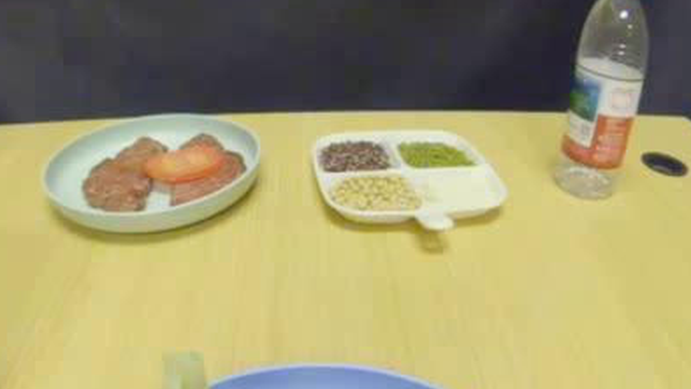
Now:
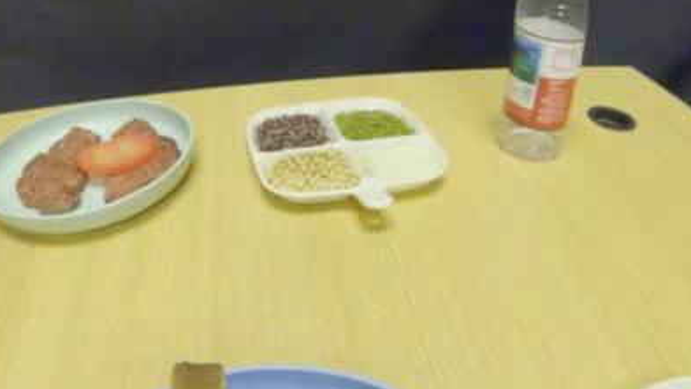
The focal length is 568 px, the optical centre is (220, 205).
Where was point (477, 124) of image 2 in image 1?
[536, 161]
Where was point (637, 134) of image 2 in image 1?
[688, 180]
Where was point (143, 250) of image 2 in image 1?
[204, 254]
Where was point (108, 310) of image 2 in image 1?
[167, 307]
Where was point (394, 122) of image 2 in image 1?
[455, 154]
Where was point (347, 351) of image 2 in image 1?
[401, 359]
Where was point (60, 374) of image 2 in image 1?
[114, 363]
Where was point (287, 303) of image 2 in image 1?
[345, 312]
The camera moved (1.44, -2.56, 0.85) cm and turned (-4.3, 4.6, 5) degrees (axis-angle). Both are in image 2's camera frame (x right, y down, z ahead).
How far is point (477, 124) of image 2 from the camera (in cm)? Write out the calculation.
Same point in image 1: (536, 161)
Lens distortion: too large to triangulate
Estimated depth ~ 53.6 cm
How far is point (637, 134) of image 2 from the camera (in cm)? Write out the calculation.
Same point in image 1: (688, 180)
Lens distortion: too large to triangulate
Estimated depth ~ 48.1 cm
